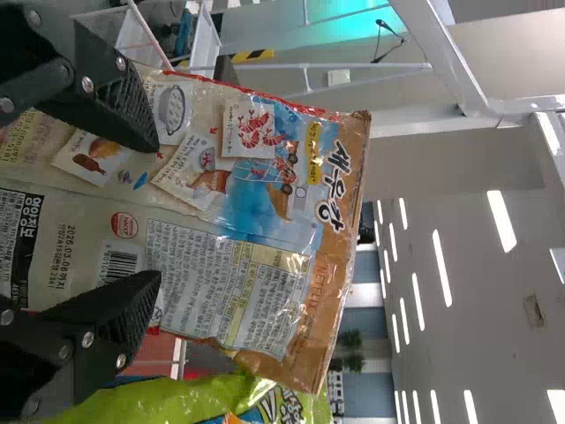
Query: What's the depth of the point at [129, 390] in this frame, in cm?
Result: 14.0
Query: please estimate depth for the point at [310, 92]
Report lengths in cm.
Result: 177.9
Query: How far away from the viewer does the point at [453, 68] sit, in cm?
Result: 21.4
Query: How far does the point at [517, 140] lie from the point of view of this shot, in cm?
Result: 184.0
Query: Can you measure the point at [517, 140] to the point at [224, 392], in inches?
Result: 84.8
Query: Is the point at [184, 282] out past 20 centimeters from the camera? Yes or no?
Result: No.
